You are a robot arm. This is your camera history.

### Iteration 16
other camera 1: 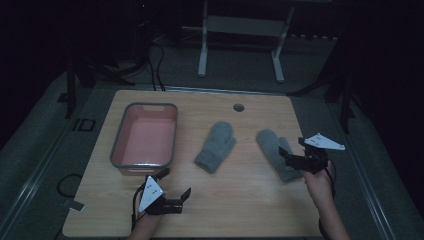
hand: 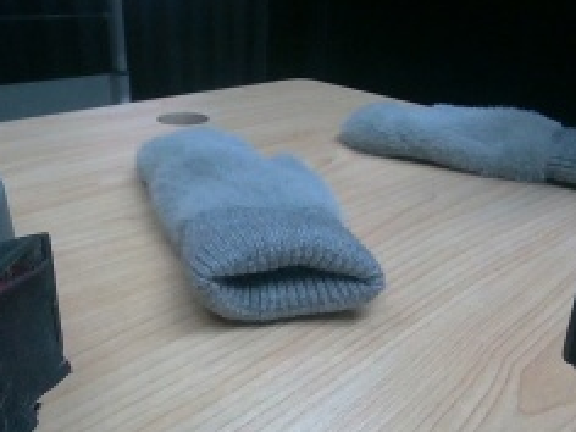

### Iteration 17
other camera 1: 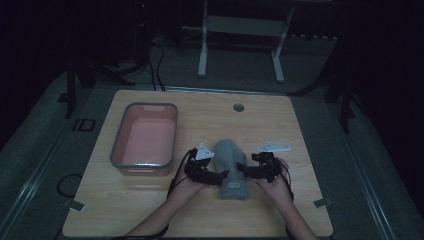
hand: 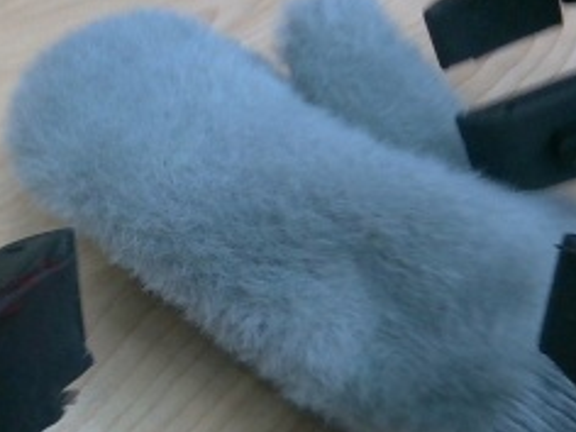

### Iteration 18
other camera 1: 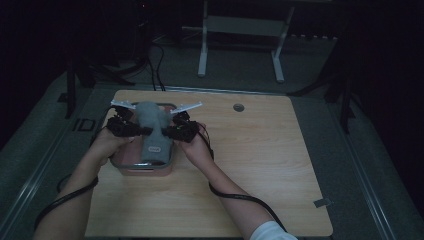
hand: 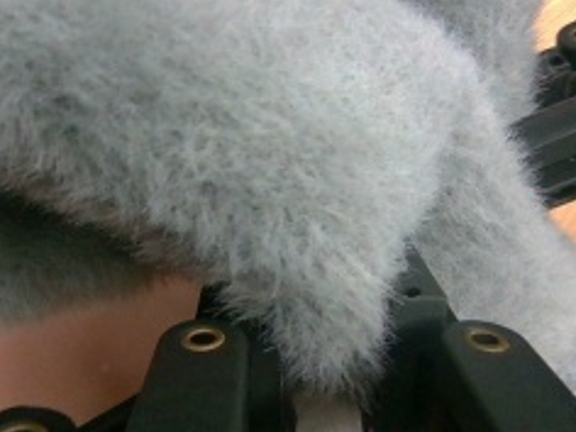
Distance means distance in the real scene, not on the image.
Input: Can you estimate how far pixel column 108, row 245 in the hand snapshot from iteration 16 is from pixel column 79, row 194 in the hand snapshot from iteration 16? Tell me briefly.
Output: Estimated: 76 mm.
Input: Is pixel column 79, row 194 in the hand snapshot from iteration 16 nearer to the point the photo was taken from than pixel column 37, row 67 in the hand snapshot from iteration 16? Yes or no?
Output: Yes
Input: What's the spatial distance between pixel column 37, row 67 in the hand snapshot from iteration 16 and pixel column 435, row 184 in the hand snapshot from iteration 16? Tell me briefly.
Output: Looks like 1669 mm.
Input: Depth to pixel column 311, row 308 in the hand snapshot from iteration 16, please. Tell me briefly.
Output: Approximately 223 mm.
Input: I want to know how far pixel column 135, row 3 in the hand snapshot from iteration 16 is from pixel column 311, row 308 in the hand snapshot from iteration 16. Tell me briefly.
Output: Around 1789 mm.
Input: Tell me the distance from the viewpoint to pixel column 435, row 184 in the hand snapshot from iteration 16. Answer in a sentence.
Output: The camera is 384 mm from pixel column 435, row 184 in the hand snapshot from iteration 16.
